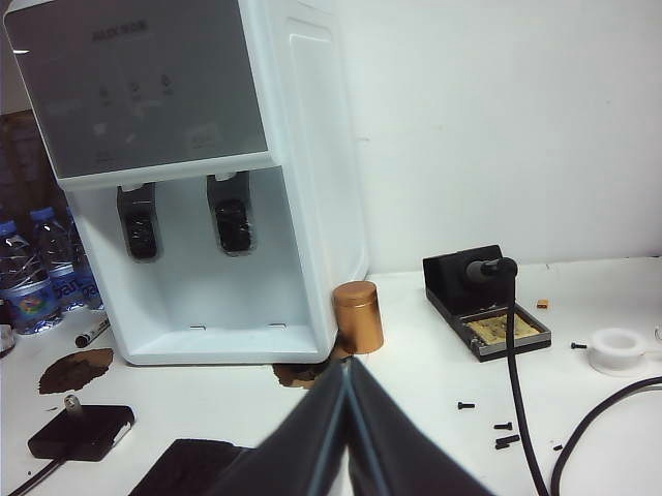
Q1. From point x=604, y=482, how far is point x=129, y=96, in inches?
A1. around 18.1 in

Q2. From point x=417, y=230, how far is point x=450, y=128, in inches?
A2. around 5.7 in

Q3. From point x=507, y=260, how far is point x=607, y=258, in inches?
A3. around 12.3 in

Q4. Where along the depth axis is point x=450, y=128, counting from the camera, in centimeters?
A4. around 60.1 cm

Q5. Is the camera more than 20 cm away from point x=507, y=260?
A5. yep

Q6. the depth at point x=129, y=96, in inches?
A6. around 15.8 in

